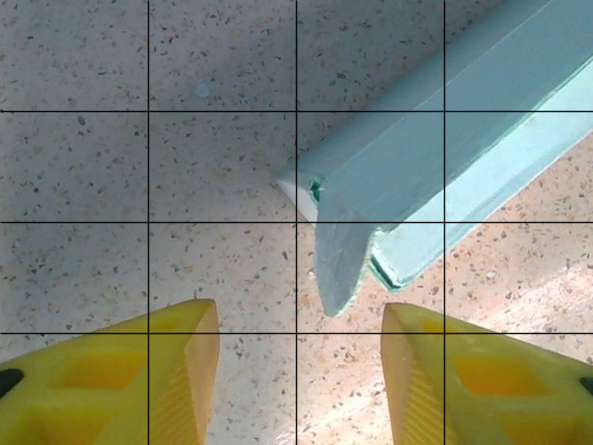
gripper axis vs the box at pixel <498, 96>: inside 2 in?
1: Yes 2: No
2
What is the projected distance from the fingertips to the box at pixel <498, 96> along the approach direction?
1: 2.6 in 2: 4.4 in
1
